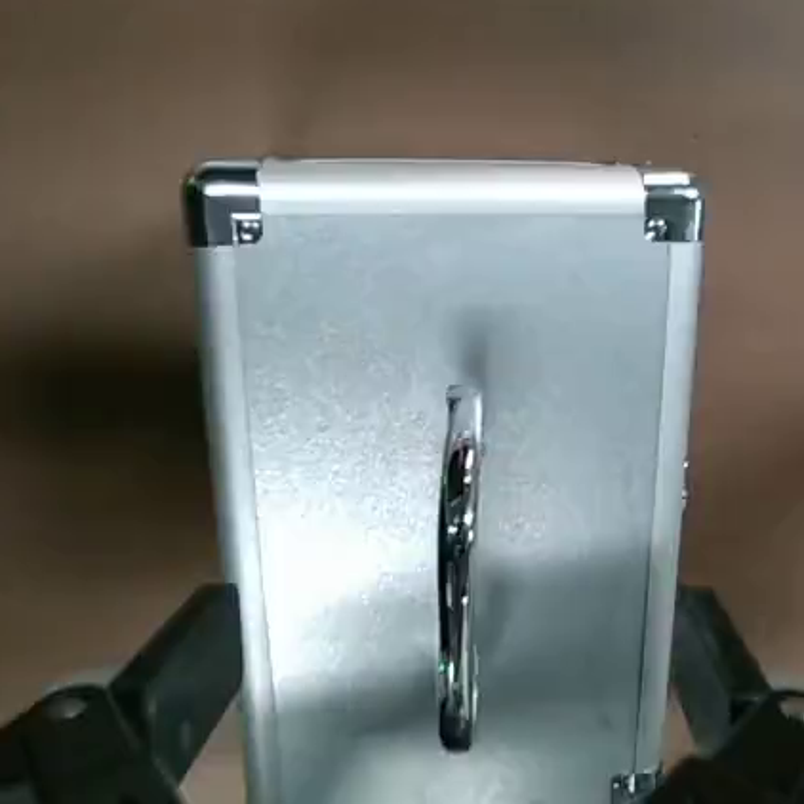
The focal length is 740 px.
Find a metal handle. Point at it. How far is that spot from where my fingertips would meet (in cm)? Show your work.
Where the fingertips would meet: pixel (463, 597), depth ≈ 15.6 cm
Metal handle: pixel (463, 442), depth ≈ 22.3 cm
Ahead = object depth − fingertip depth = 22.3 − 15.6 = 6.7 cm
Right of the fingertips ≈ -0.3 cm
Down from the fingertips ≈ -2.5 cm
Total distance = √(ahead² + right² + down²) = √(6.7² + (-0.3)² + (-2.5)²) = 7.2 cm
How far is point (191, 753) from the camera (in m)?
0.117
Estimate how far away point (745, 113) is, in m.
0.380
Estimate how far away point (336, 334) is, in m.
0.220
